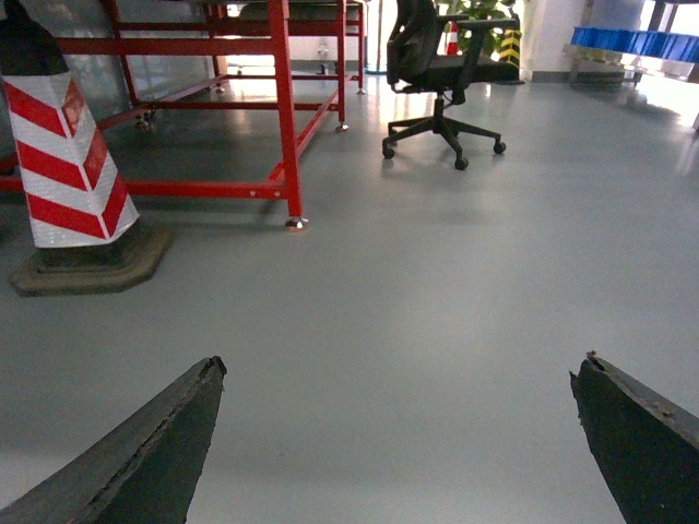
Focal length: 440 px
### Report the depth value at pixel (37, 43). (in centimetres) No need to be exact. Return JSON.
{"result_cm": 99}

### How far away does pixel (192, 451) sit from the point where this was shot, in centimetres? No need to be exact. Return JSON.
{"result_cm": 9}

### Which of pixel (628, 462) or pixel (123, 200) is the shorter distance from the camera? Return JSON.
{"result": "pixel (628, 462)"}

